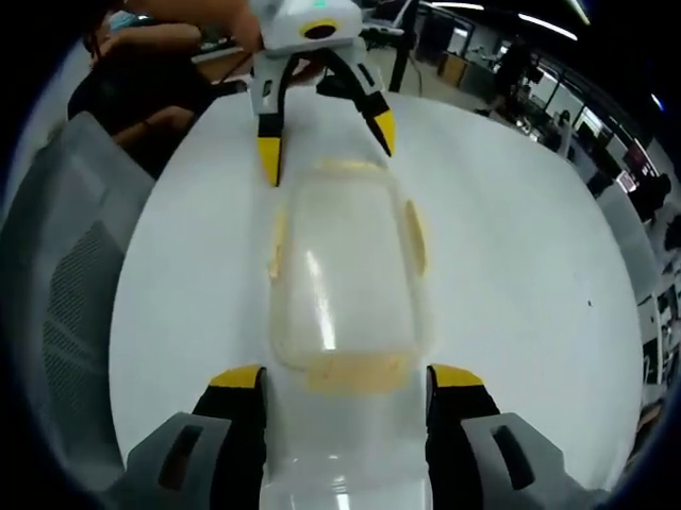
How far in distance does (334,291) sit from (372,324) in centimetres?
3.6

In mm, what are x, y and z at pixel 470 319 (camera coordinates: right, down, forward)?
(103, 47, 159)

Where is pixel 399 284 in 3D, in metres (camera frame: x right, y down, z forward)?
(0.041, 0.017, 0.167)

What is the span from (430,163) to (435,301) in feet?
0.596

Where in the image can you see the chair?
(64, 276)

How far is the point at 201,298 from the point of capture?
14.4cm

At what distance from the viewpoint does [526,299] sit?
173 mm

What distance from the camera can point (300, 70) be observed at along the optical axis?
0.160 metres

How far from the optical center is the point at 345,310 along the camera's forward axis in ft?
0.502

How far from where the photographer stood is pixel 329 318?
0.490ft

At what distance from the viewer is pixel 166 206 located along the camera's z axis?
180mm

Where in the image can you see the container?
(346, 266)

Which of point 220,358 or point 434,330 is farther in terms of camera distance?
point 434,330

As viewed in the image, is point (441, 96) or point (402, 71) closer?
point (402, 71)

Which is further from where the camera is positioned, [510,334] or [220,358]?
[510,334]

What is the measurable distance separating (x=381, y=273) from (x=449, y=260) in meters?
0.066

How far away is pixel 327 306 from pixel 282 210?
9.4 cm

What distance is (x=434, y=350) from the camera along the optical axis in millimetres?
145

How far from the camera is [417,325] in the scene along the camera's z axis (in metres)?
0.153
